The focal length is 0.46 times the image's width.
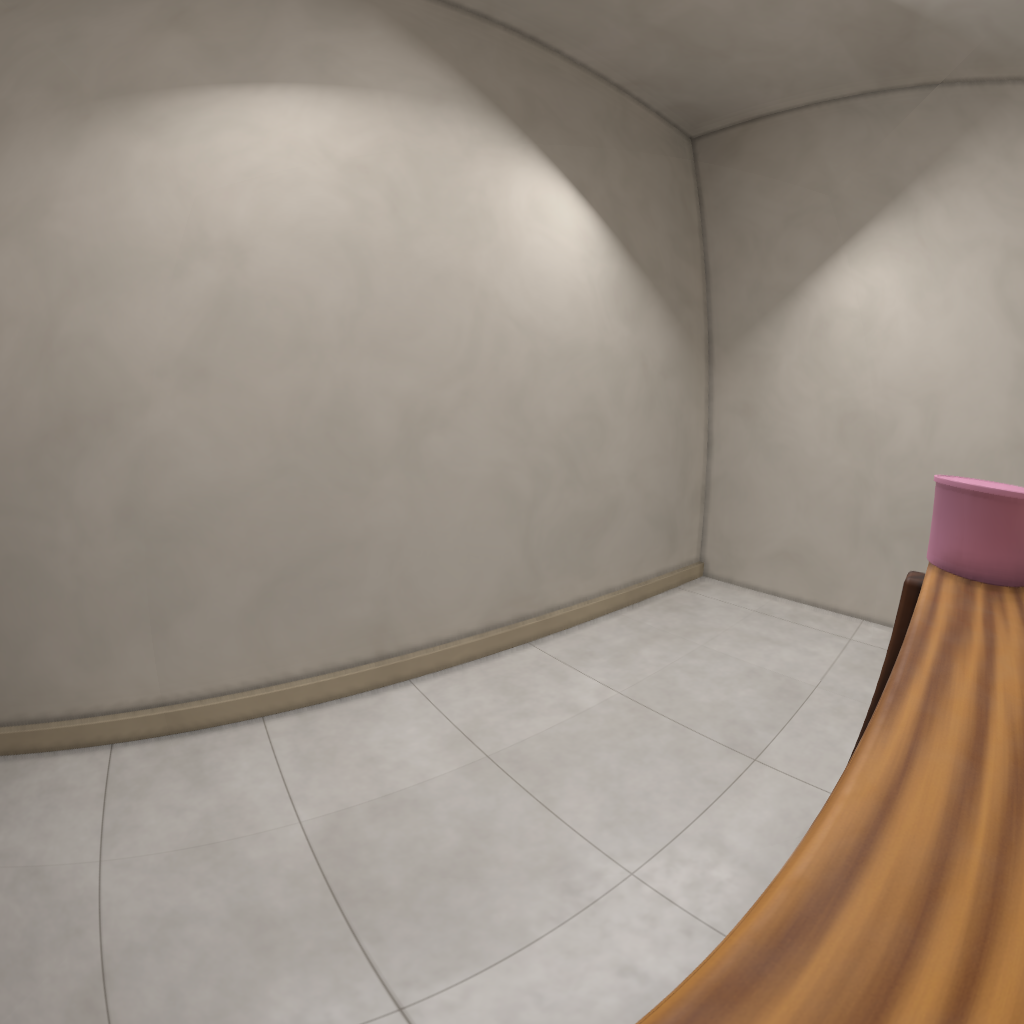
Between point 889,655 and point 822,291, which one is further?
point 822,291

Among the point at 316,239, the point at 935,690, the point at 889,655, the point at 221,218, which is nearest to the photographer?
the point at 935,690

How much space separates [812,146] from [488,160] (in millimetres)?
1877

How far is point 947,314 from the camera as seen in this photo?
4.466 ft

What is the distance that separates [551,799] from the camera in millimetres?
1025

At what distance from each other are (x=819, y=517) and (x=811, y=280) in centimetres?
126.5

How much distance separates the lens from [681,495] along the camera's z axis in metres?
2.52

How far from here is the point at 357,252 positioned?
4.227ft

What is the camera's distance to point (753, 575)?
96.62 inches

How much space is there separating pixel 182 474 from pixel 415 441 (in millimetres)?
761

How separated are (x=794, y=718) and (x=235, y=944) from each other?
5.402ft

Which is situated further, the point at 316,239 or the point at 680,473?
the point at 680,473

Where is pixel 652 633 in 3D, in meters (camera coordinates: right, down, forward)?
(0.629, 0.544, 1.986)

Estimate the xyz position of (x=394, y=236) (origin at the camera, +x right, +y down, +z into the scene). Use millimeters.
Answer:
(-393, -922, 1348)

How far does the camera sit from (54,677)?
87.0cm

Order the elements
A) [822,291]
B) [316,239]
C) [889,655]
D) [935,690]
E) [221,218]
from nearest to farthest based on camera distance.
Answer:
[935,690] < [889,655] < [221,218] < [316,239] < [822,291]

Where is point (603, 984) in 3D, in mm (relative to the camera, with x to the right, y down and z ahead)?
(159, 822, 506)

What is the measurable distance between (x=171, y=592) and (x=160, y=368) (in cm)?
64.5

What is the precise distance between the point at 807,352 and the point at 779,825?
7.185 feet

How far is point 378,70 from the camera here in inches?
44.71

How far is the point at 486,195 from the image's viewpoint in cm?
151.5

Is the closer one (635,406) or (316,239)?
(316,239)

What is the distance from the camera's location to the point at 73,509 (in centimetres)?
89.9
